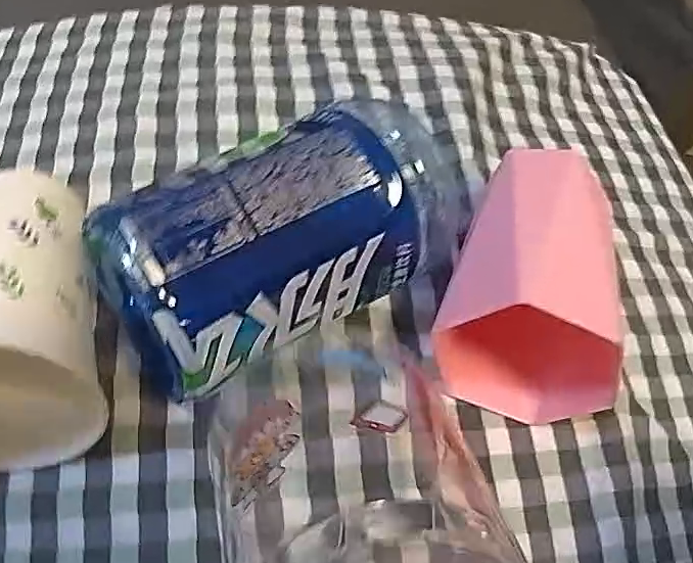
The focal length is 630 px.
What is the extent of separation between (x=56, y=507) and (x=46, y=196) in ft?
0.330

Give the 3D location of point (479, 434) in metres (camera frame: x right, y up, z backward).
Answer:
(0.048, -0.054, -0.217)

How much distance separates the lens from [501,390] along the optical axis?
0.223m

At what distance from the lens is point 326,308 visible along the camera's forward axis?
0.194m

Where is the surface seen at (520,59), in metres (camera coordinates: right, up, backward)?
(0.101, 0.138, -0.355)

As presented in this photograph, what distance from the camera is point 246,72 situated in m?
0.309

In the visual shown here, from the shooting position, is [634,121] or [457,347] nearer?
[457,347]

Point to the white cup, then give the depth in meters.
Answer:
[1, 333], 0.141 meters

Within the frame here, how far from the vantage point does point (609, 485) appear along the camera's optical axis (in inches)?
8.27

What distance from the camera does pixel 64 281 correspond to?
0.169 metres

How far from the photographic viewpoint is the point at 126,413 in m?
0.201

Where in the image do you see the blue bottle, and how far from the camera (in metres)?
(277, 272), 0.171 metres

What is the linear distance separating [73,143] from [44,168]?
0.059 feet

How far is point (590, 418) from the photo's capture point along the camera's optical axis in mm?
228

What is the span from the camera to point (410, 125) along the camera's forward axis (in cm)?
20.6

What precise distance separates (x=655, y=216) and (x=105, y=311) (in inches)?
10.58

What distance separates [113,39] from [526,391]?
0.280 m

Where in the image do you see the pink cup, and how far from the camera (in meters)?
(533,292), 0.180 meters

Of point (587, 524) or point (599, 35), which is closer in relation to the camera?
point (587, 524)

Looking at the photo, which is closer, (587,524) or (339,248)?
(339,248)
